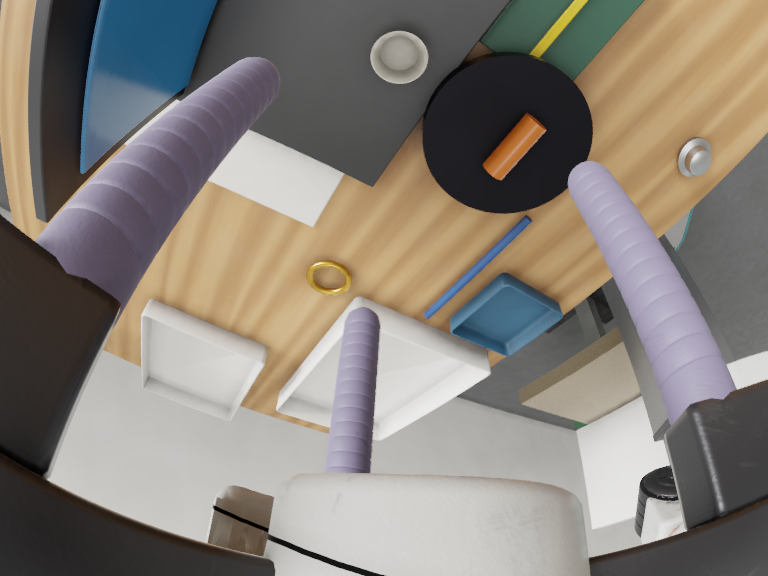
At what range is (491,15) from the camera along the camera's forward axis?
27.1 cm

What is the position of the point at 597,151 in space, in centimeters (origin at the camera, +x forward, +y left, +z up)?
(37.3, -24.3, 15.5)

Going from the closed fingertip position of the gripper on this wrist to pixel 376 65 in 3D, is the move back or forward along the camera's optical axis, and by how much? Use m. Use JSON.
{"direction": "forward", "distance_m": 0.153}

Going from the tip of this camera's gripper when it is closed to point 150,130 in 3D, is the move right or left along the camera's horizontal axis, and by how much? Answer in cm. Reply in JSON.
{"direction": "left", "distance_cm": 5.0}

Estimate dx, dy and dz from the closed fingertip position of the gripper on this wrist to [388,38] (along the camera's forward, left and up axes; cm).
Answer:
(15.0, 0.4, 18.5)

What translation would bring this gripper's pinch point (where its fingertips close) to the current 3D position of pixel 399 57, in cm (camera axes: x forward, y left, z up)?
(16.3, -0.6, 17.2)

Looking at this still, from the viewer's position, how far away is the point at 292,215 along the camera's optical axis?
463mm

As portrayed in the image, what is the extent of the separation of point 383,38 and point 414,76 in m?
0.043

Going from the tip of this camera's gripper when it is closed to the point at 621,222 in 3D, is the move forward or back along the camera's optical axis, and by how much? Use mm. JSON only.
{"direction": "back", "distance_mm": 46}

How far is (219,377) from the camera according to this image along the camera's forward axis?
2.558 ft

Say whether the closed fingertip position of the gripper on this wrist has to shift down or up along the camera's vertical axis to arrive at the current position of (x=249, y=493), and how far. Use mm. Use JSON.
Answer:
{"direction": "down", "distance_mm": 67}

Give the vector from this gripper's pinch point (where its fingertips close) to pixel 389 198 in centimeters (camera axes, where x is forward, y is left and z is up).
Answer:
(30.6, 0.2, 7.2)

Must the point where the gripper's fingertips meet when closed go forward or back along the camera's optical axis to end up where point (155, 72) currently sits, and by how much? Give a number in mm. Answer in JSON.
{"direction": "forward", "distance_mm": 85}

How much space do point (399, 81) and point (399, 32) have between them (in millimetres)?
45

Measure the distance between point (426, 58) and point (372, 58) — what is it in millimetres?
45

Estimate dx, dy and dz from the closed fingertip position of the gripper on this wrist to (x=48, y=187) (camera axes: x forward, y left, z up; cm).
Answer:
(2.5, 20.7, 2.7)

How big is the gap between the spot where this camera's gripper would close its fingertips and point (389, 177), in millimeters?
299

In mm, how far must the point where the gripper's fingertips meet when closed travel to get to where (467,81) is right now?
236

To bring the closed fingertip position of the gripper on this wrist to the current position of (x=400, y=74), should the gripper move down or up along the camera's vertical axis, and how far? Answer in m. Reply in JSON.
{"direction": "up", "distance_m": 0.156}

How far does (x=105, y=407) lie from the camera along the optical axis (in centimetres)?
123.9
